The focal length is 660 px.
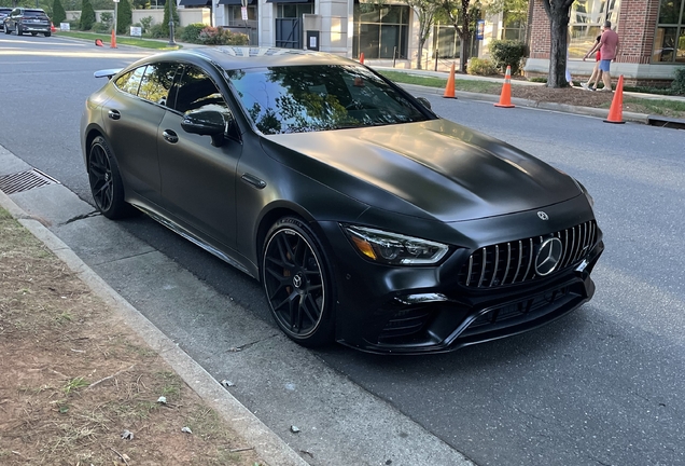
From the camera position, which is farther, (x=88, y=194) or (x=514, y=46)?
(x=514, y=46)

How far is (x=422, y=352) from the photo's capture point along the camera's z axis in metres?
3.43

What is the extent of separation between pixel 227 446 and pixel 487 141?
2.83m

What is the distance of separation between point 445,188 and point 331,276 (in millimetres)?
800

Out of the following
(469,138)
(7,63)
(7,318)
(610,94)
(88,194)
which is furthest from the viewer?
(7,63)

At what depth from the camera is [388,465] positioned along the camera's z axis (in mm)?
2906

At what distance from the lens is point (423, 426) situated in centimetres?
320

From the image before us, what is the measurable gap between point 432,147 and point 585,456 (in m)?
2.11

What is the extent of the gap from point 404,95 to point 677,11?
17.8 meters

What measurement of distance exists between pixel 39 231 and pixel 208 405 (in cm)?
319

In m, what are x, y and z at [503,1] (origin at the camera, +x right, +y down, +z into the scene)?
(6.54, -9.38, 26.77)

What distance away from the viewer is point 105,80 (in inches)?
687

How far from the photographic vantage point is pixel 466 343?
3.43m

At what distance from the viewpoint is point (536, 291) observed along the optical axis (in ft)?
11.8

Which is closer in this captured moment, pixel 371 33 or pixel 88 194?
pixel 88 194

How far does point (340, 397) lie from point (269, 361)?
1.80ft

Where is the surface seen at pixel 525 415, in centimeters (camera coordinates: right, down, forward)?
(91, 91, 329)

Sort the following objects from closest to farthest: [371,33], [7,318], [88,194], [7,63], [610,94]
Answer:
[7,318] < [88,194] < [610,94] < [7,63] < [371,33]

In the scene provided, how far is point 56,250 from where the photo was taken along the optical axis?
16.8 feet

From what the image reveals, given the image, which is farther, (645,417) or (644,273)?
(644,273)

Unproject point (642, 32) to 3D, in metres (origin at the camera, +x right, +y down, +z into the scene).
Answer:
(8.86, -5.90, 19.47)

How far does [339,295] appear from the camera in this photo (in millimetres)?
3557

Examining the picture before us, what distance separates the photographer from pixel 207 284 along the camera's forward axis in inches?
193
